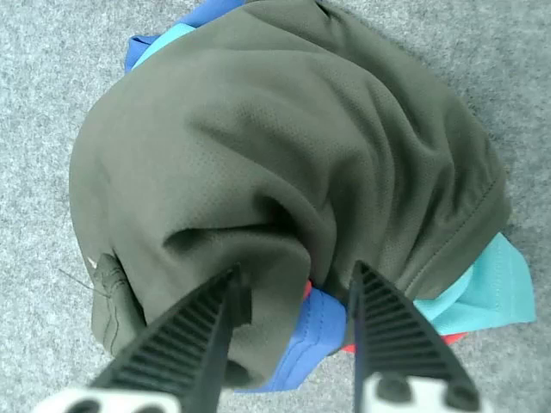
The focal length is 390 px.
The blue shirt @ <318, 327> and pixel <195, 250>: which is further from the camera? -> the blue shirt @ <318, 327>
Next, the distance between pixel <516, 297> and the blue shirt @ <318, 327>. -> 11.1 cm
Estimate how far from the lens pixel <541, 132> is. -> 22.3 cm
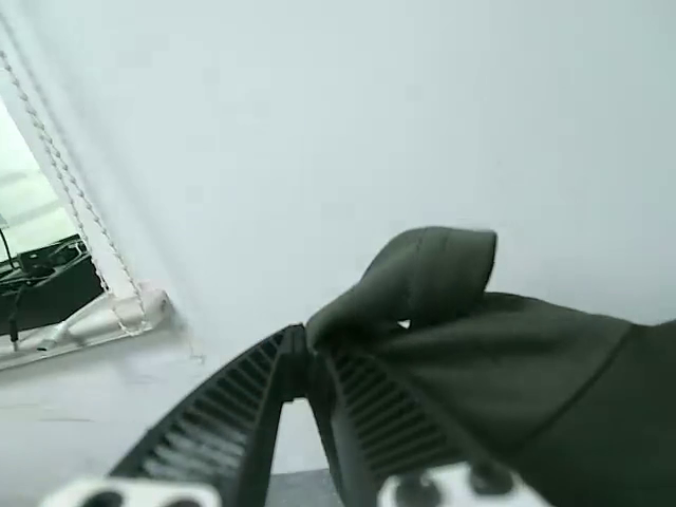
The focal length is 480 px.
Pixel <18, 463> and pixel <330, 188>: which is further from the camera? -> pixel <18, 463>
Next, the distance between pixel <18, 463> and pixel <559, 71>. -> 78.4 cm
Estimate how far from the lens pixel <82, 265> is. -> 54.1 cm
